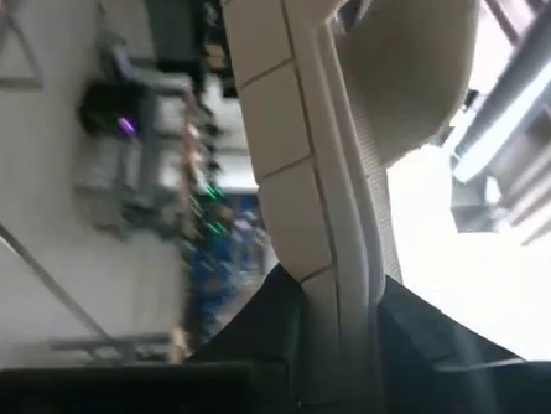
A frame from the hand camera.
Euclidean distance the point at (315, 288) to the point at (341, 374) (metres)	0.02
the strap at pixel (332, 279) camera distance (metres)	0.09
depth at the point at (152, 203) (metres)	3.48
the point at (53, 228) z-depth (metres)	2.85
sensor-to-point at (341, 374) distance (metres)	0.08
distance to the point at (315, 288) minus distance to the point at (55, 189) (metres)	-2.81
